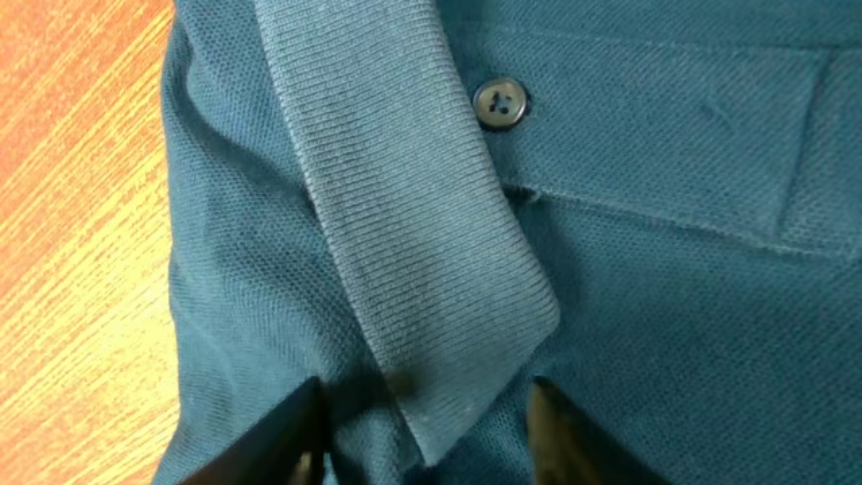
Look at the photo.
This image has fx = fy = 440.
Work out how much the end effector should move sideways and vertically to point at the blue fabric at 680,154. Roughly is fine.
0.05 metres right, 0.05 metres up.

